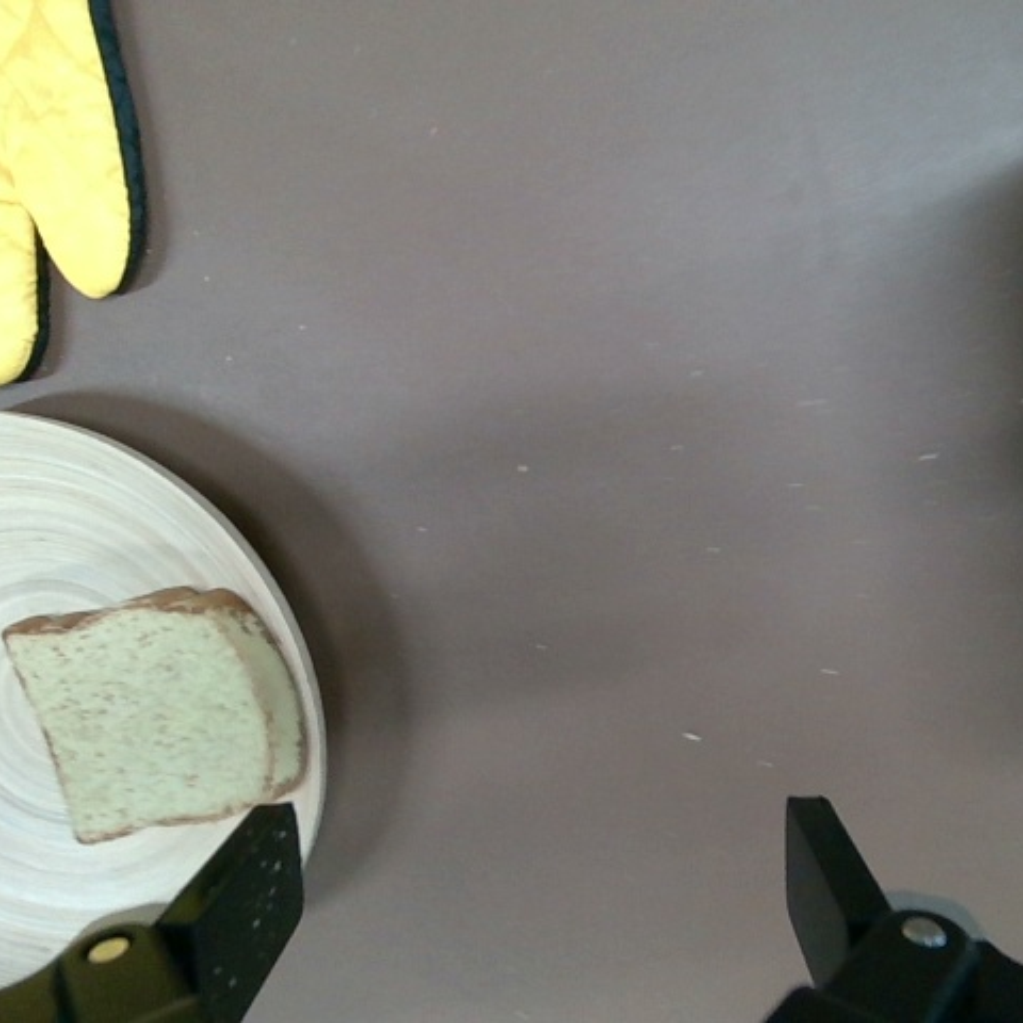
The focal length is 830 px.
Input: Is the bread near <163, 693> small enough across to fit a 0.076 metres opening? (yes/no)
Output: no
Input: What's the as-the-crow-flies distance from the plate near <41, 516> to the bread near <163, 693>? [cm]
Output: approx. 10.9 centimetres
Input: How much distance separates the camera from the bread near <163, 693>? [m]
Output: approx. 0.378 metres
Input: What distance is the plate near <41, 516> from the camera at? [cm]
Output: approx. 39.7 centimetres
